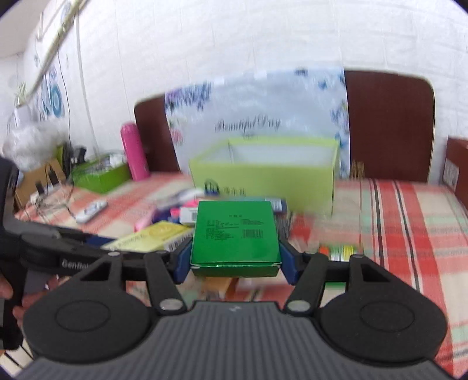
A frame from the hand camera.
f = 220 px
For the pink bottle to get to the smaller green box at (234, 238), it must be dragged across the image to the right.
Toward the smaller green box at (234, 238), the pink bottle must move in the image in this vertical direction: down.
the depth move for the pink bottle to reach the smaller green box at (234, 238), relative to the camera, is closer
